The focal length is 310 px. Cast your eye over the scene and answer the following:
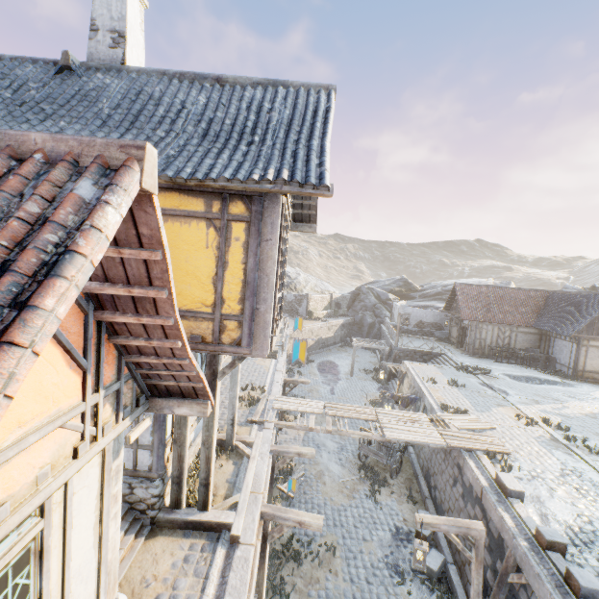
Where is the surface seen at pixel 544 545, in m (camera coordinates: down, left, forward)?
(5.29, -5.26, 6.67)

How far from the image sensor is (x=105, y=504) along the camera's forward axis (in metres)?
4.12

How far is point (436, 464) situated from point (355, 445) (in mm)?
4753

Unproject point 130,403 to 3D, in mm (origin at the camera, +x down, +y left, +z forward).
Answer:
(1439, 2350, 4248)

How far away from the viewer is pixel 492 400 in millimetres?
15855

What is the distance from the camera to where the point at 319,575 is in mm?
9184

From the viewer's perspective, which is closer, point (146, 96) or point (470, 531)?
point (146, 96)

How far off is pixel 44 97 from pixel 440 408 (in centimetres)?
1661

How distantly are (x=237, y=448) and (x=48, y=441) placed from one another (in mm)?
7370

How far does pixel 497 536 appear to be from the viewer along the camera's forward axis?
26.3ft

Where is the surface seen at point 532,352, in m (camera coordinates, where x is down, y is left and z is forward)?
(4.18, -18.40, 24.53)

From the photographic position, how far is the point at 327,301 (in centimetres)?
4285

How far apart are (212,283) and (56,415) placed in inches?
124

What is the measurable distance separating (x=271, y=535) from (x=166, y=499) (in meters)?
2.52

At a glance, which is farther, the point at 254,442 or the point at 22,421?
the point at 254,442

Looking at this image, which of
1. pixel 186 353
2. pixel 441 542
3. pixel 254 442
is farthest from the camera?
pixel 441 542

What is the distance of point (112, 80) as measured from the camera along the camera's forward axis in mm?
6962

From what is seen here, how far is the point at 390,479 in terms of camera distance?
550 inches

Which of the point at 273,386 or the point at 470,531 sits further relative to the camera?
the point at 273,386

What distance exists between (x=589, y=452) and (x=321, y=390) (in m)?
15.5

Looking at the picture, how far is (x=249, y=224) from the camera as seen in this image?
554 cm

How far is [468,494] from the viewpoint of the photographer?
984 centimetres

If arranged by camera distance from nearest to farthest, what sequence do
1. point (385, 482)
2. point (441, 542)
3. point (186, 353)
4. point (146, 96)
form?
point (186, 353)
point (146, 96)
point (441, 542)
point (385, 482)
